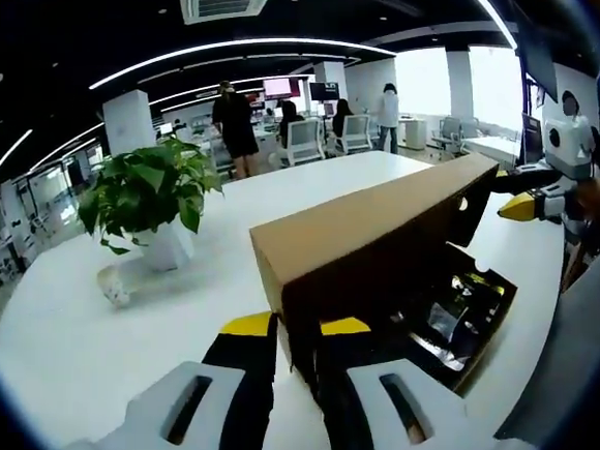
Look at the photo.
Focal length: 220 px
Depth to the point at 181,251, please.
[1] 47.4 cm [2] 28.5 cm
1
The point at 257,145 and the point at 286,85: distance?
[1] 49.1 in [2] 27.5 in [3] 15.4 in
1
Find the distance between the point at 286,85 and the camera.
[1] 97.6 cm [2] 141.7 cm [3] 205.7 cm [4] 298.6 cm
4
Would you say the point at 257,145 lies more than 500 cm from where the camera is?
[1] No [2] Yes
1
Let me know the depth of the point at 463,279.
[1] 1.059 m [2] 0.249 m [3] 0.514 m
2
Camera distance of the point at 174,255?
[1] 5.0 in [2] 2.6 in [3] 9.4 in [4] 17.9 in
4
